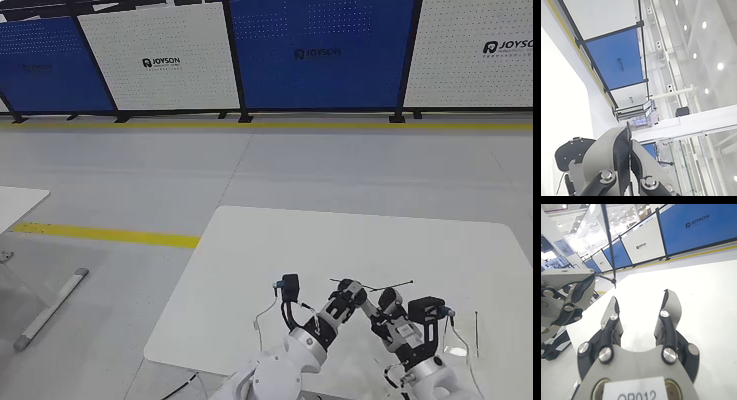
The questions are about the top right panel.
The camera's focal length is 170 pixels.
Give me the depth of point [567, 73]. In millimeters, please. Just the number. 567
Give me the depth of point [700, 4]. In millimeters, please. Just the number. 4790
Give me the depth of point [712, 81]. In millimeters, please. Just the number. 4468
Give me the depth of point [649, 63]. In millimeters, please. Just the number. 5209
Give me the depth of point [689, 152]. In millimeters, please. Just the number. 4918
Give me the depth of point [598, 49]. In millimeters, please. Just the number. 2886
